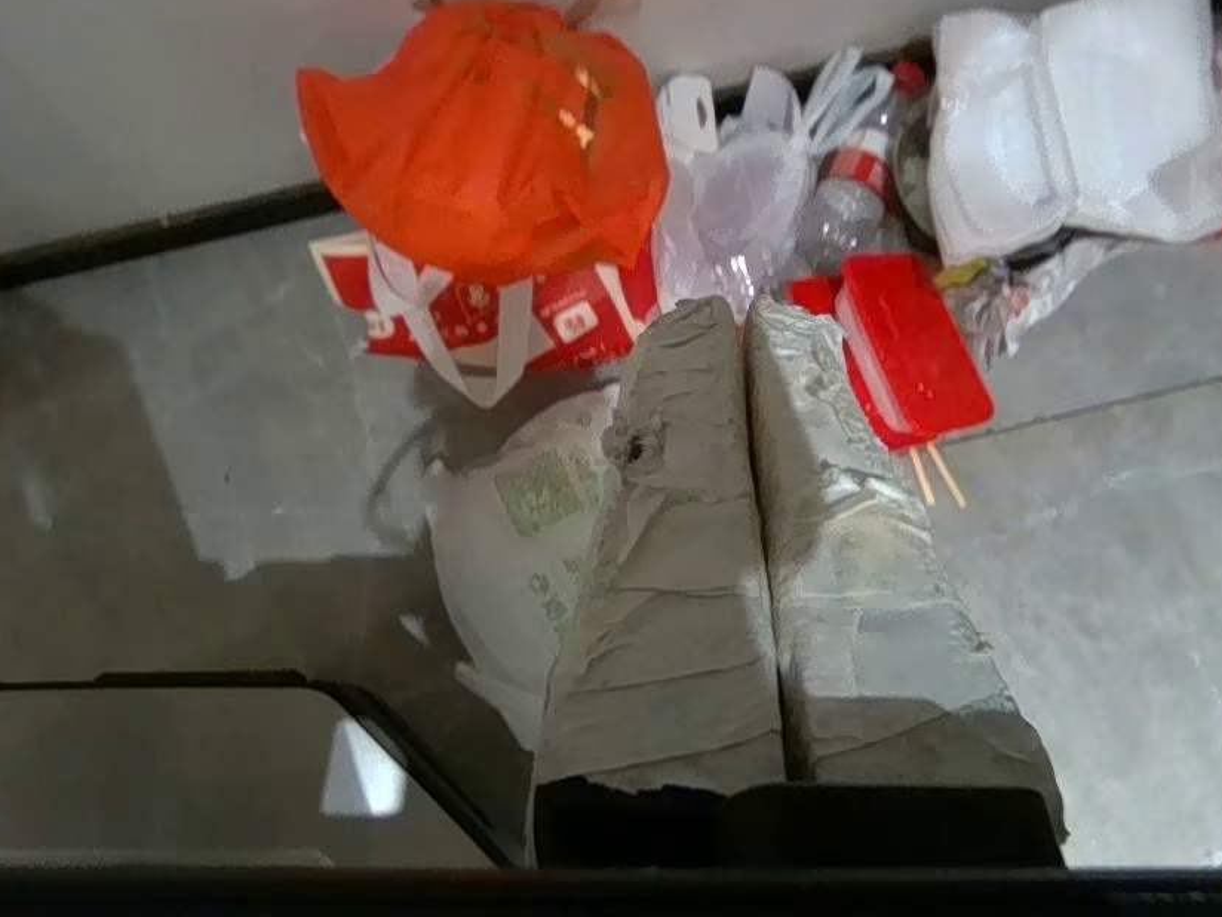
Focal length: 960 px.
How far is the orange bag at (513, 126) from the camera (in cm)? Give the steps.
Actual size: about 23.2 cm
Opposite edges: (314, 155), (654, 106)
Apparent size = sqrt((654 - 314)^2 + (155 - 106)^2) = 344 px
Depth = focal length * actual size / apparent size = 960 * 23.2 / 344 = 64.7 cm
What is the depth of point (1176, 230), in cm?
74.5
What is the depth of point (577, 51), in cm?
64.9
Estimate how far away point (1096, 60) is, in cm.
77.8
